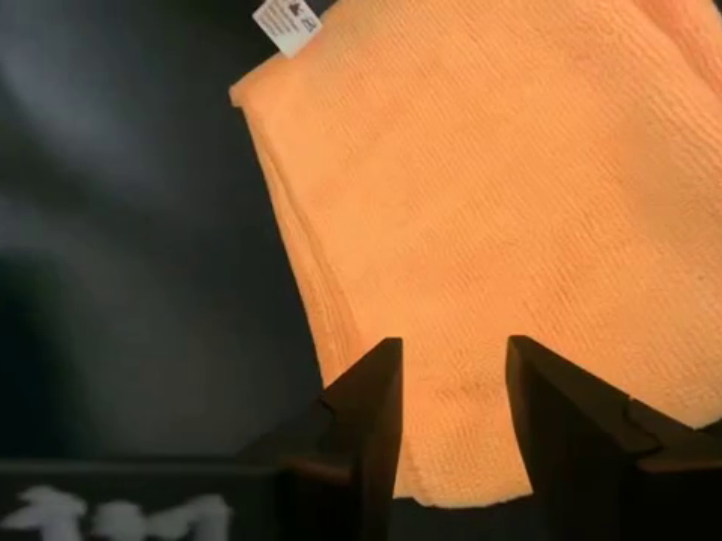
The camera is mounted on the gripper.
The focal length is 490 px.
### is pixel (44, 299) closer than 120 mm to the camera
No

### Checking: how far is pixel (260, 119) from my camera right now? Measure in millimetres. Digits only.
232

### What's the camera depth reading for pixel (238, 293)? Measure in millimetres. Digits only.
224

